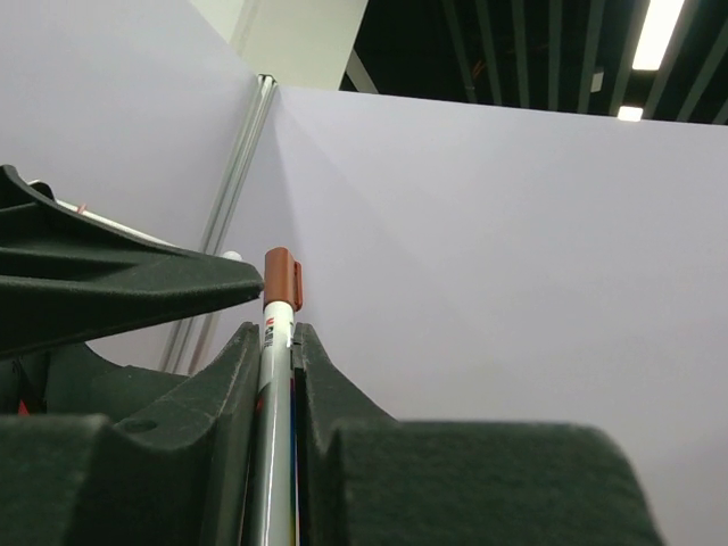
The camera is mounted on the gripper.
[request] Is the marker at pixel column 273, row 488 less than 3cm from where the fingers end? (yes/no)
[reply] No
